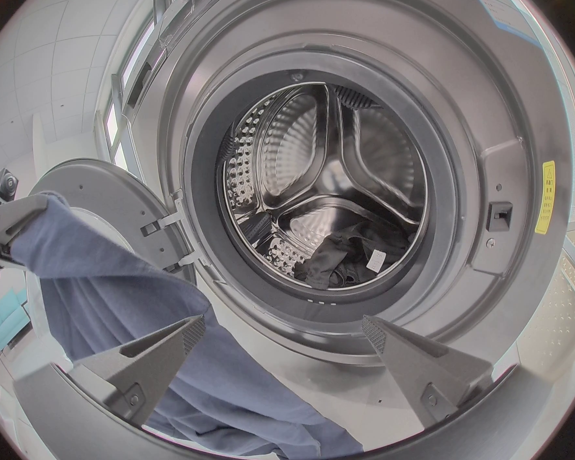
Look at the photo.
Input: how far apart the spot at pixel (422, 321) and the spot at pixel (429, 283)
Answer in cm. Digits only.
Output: 5.2
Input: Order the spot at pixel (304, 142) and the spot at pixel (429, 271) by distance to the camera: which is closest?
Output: spot at pixel (429, 271)
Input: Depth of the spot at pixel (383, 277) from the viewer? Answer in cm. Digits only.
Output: 20.9
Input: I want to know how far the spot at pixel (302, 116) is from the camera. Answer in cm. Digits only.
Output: 37.7
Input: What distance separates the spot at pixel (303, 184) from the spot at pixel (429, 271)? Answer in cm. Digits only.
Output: 37.0
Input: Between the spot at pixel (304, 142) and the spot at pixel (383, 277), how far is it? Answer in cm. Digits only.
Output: 35.0
